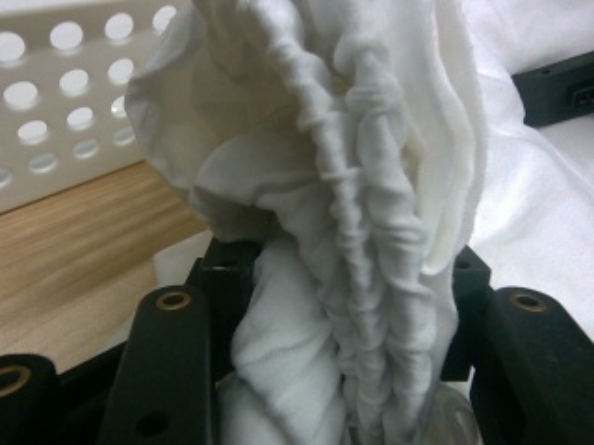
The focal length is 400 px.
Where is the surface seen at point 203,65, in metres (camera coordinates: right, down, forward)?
(-0.020, -0.033, 0.084)

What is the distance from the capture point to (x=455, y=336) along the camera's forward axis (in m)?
0.08

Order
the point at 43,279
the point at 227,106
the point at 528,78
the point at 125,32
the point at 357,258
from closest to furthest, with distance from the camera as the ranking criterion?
the point at 357,258 < the point at 227,106 < the point at 125,32 < the point at 43,279 < the point at 528,78

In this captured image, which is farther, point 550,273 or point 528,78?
point 528,78

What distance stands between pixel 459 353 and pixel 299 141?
5.1 cm

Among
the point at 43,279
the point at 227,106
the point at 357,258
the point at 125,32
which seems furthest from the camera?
the point at 43,279

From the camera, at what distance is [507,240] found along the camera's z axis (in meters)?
0.12

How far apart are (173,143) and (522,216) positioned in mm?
108

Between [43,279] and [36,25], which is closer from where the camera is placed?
[36,25]

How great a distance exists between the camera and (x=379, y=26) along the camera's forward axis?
62 millimetres

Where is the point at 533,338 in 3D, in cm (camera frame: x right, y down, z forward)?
(3.7, 1.8, 6.3)

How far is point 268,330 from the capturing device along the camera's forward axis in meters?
0.08

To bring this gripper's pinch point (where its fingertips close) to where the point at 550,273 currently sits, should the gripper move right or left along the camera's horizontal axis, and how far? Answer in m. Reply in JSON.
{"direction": "right", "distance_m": 0.067}

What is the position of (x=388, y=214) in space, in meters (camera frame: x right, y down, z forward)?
(0.014, -0.001, 0.063)

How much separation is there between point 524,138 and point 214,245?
13.6 centimetres

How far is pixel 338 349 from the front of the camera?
7.7cm

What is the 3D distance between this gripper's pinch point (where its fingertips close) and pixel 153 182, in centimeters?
9.4

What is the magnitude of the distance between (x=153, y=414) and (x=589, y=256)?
140mm

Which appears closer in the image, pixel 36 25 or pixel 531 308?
pixel 531 308

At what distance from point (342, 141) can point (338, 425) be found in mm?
52

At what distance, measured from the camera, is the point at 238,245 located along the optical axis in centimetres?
8.9

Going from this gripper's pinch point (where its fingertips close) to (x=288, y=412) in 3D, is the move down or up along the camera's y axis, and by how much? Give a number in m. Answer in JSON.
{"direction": "down", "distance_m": 0.031}

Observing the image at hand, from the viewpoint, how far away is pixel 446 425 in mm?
73

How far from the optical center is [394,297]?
0.07 m

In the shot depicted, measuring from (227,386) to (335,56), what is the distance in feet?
0.20

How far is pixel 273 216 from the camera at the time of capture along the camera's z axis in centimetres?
9.0

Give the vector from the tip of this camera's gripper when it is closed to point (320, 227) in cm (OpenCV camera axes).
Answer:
(-0.3, -0.1, -3.6)
